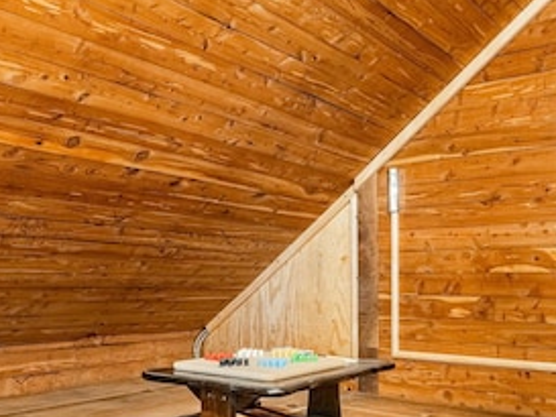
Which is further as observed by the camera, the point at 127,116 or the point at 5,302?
the point at 5,302

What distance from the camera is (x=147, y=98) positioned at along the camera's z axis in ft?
7.28

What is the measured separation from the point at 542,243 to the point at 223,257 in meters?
1.57

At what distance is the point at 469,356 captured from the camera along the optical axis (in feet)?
9.12

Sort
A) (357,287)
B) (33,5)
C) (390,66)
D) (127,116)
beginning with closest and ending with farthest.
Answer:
(33,5) → (127,116) → (390,66) → (357,287)

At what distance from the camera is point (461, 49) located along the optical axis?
2.78m

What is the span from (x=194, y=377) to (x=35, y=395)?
1613mm

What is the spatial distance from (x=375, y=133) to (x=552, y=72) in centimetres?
80

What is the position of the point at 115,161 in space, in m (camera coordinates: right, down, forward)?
(-0.56, -0.15, 2.39)

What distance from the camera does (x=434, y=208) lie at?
2970mm

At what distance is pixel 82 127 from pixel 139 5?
467 mm

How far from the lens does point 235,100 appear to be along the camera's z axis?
2411 mm

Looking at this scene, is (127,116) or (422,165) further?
(422,165)

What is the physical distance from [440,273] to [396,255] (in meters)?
0.26

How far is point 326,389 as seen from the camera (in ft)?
7.62

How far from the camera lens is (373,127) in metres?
2.97

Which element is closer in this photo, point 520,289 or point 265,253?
point 520,289

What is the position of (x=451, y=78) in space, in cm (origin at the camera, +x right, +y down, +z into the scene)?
(78, -57, 292)

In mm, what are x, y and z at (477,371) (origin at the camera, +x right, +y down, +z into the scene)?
(894, 727, 2756)

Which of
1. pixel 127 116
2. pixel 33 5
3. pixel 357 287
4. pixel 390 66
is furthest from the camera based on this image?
pixel 357 287

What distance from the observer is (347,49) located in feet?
8.02

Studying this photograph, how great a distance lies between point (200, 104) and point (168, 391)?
1.62 m

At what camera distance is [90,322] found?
3.29 meters
